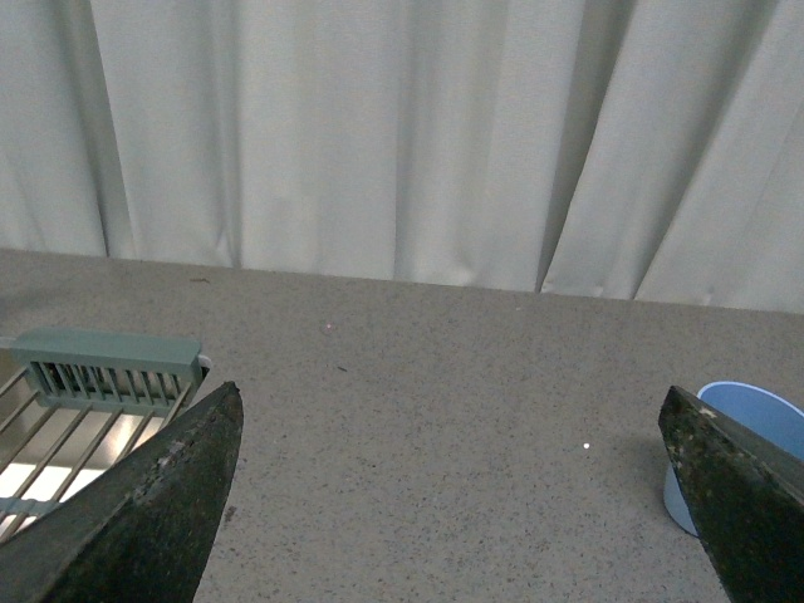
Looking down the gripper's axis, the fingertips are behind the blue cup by 20.3 cm.
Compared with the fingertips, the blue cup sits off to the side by 25.5 cm to the right.
